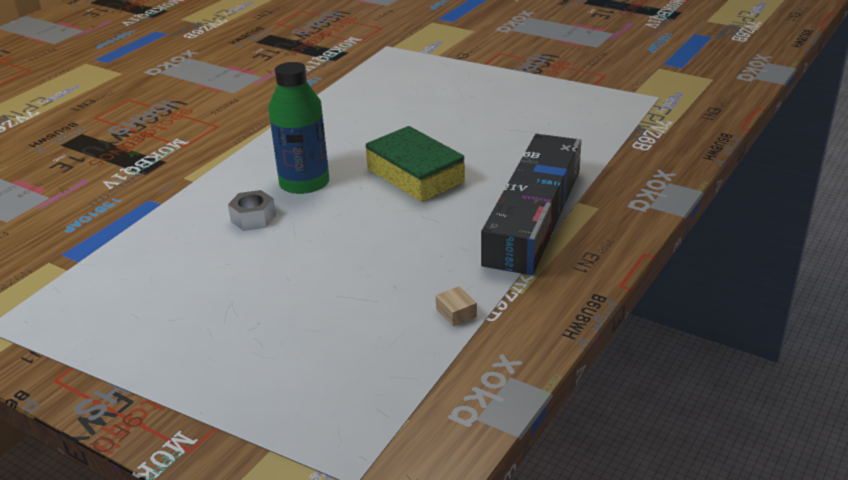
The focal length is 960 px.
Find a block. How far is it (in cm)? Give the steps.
Pixel: (456, 306)
Edge pixels: (439, 312), (472, 299)
Span in the image = sqrt((472 - 439)^2 + (312 - 299)^2) = 35 px
True span: about 3.0 cm
Depth = focal length * true span / span in the image = 960 * 3.0 / 35 = 82.3 cm
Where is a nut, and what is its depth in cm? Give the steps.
Pixel: (252, 210)
Edge pixels: (229, 213), (274, 207)
Span in the image = sqrt((274 - 229)^2 + (213 - 207)^2) = 45 px
True span: about 4.4 cm
Depth = focal length * true span / span in the image = 960 * 4.4 / 45 = 93.9 cm
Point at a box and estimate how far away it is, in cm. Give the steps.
Pixel: (531, 205)
Edge pixels: (504, 190), (559, 215)
Span in the image = sqrt((559 - 504)^2 + (215 - 190)^2) = 60 px
True span: about 5.7 cm
Depth = focal length * true span / span in the image = 960 * 5.7 / 60 = 91.2 cm
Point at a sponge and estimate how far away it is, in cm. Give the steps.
Pixel: (415, 163)
Edge pixels: (372, 140), (455, 185)
Span in the image = sqrt((455 - 372)^2 + (185 - 140)^2) = 94 px
True span: about 10.2 cm
Depth = focal length * true span / span in the image = 960 * 10.2 / 94 = 104.2 cm
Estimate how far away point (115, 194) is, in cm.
99.6
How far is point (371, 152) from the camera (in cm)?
99.5
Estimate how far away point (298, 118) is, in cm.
93.3
